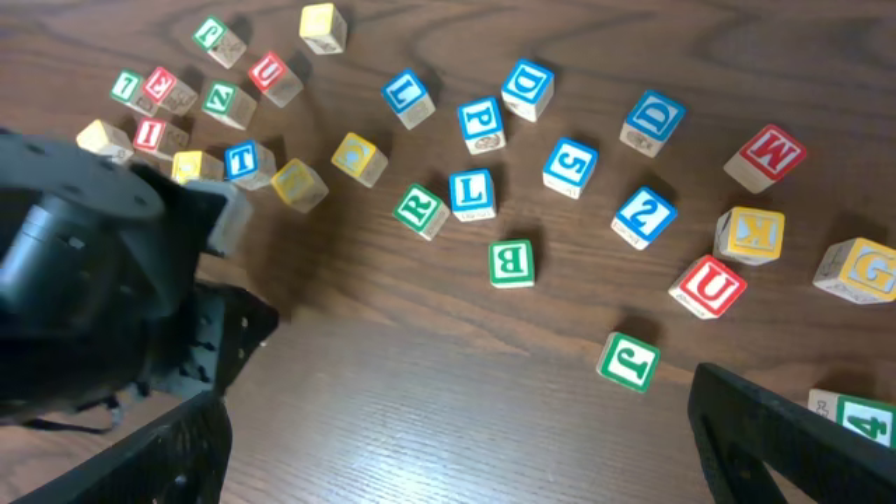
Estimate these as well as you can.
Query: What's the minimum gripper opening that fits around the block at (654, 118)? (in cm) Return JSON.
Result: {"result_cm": 3.0}
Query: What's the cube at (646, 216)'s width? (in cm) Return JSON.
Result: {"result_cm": 3.6}
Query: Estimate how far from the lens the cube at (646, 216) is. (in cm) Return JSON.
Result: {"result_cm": 30.7}
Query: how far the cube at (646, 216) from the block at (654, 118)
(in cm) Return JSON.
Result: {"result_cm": 7.1}
